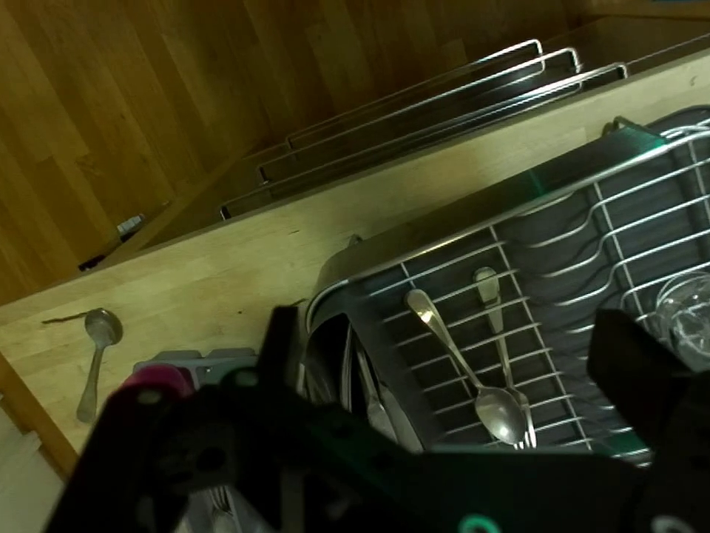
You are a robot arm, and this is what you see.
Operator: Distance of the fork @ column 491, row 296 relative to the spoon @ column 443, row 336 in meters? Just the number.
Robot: 0.058
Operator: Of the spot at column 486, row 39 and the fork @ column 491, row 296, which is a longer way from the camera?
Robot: spot at column 486, row 39
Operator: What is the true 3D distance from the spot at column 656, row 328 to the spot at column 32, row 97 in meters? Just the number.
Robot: 1.600
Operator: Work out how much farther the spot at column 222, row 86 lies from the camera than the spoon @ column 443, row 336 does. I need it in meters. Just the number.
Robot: 0.881
